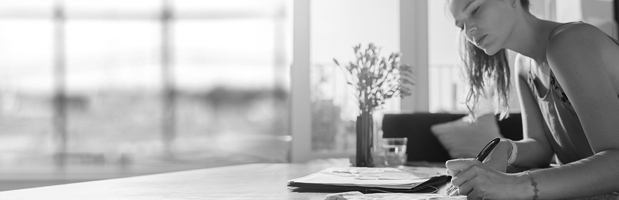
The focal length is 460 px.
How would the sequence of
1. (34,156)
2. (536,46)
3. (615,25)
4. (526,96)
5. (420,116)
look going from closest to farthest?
(536,46)
(526,96)
(420,116)
(34,156)
(615,25)

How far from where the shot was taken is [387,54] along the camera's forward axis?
371 cm

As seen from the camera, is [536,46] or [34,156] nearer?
[536,46]

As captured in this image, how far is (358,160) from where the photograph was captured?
163 cm

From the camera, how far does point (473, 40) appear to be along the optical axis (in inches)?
49.5

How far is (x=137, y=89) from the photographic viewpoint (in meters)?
3.42

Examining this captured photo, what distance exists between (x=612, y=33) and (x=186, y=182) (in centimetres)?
405

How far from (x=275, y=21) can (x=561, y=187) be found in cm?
287

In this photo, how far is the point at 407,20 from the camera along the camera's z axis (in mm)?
3650

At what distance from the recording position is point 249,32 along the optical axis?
3.51 m

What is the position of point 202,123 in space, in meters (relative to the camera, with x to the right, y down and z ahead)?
(-0.82, 0.18, 3.50)

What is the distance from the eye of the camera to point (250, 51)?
3492mm

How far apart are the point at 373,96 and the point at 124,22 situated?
2.43 meters

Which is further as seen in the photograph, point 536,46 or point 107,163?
point 107,163

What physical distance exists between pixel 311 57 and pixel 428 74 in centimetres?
94

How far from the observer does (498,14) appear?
1202 millimetres

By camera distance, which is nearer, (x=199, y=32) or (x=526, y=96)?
(x=526, y=96)

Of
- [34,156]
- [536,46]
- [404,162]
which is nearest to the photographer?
[536,46]

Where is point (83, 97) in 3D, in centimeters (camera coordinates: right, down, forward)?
(-166, -2, 335)

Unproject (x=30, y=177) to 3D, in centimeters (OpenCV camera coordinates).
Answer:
(-196, 54, 319)

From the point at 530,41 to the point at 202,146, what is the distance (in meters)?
2.70

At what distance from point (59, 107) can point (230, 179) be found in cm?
271

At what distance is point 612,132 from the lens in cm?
88
